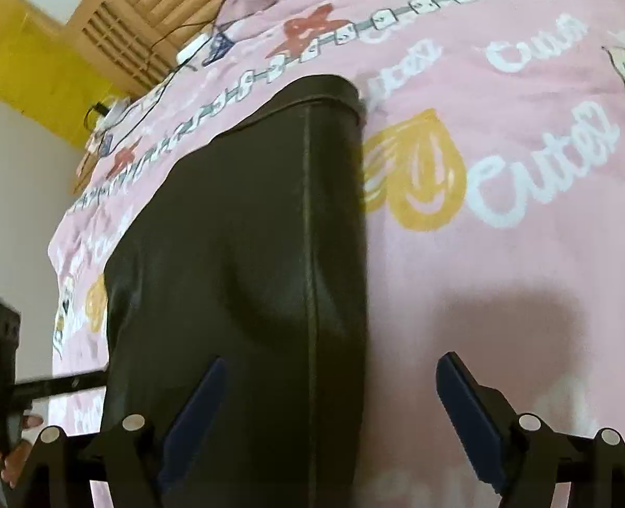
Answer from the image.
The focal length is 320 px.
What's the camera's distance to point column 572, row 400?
12.7 centimeters
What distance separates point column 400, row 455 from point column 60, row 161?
186.0 centimeters
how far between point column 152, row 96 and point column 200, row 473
105.8 centimeters
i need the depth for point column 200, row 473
17.4 centimeters
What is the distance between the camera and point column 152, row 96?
87.2 centimeters
